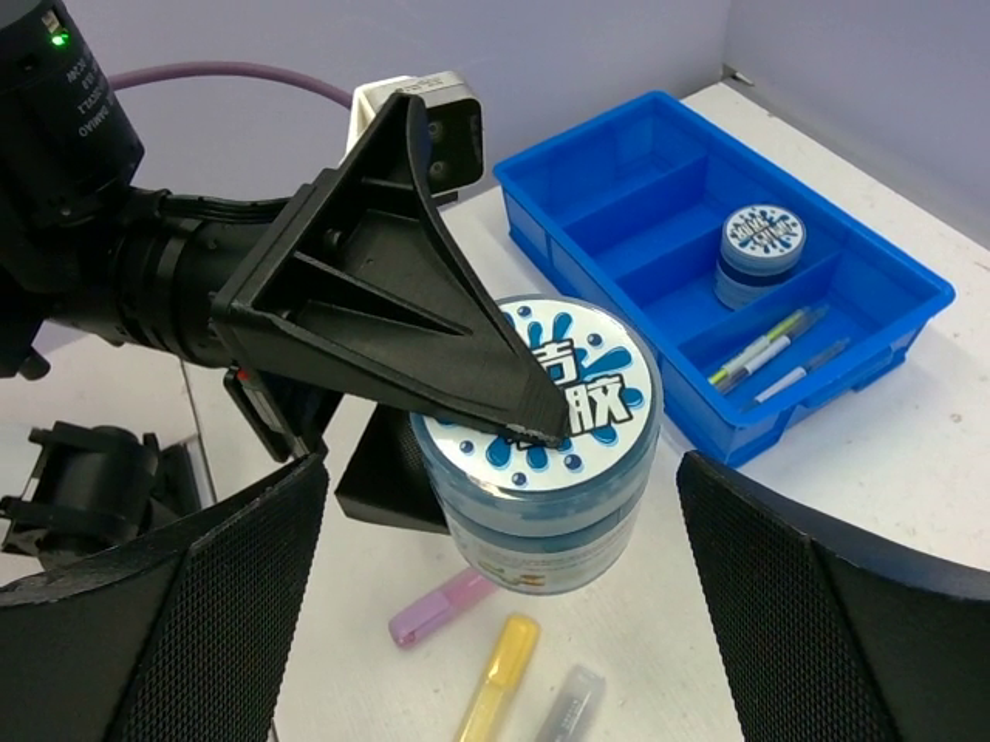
Q: left or right for the purple marker @ (466, 588)
A: left
Q: Estimate how far the yellow marker @ (517, 642) sits to the left or right of the gripper tips. Report lengths in metres. Just the number. Count right as positive.
A: +0.008
Q: Give me the depth of the purple marker @ (466, 588). Report lengths in metres. Just the number.
A: 0.429
Q: What forward advance puts the fingertips level with the yellow marker @ (517, 642) (metres)? Just the number.
A: 0.041
